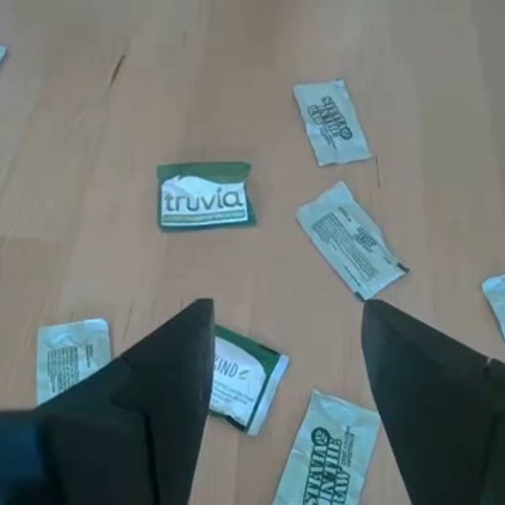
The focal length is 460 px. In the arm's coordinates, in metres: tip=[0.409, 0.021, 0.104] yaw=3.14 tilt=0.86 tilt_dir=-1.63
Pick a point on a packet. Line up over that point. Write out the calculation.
Packet: pixel (246, 379)
Where the gripper would land: (249, 407)
Gap right in the picture ~ -0.001 m
Gap up in the picture ~ 0.012 m
Picture right, in the arm's axes = (cos(yaw), sin(yaw)) = (cos(3.14), sin(3.14)) = (-1.000, 0.002)
Picture up, in the arm's axes = (-sin(yaw), cos(yaw)) = (-0.002, -1.000)
Move = gap right * picture right + gap up * picture up = -0.001 * (-1.000, 0.002) + 0.012 * (-0.002, -1.000) = (0.001, -0.012) m
Goal = tip + move = (0.409, 0.021) + (0.001, -0.012) = (0.410, 0.009) m
Distance to move = sqrt(0.001**2 + (-0.012)**2) = 0.012 m
Lined up before the move (within 0.02 m)? 0.012 < 0.02, so yes
